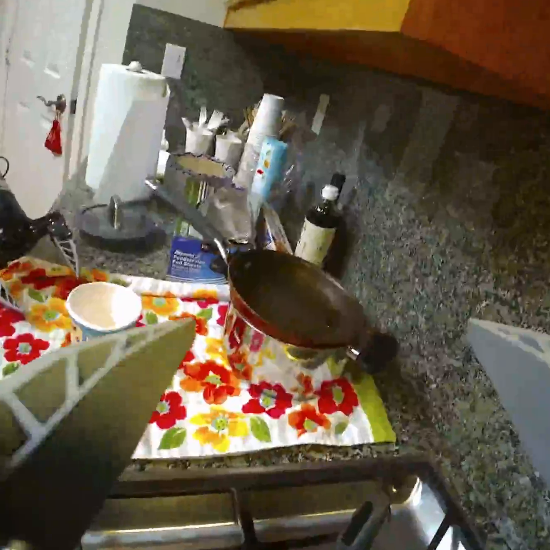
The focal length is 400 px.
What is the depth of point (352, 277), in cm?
86.2
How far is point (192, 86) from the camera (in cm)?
145.2
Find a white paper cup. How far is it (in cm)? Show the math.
Pixel: (99, 307)
Opposite edges: (69, 315), (140, 298)
Span in pixels = √((140 - 69)² + (315 - 298)²) = 73 px
True span ≈ 8.5 cm
Distance from the camera = focal length × true span / span in pixels = 400 × 8.5 / 73 = 46.6 cm
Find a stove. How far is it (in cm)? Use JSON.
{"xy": [225, 548], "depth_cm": 32.4}
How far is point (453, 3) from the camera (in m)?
0.278
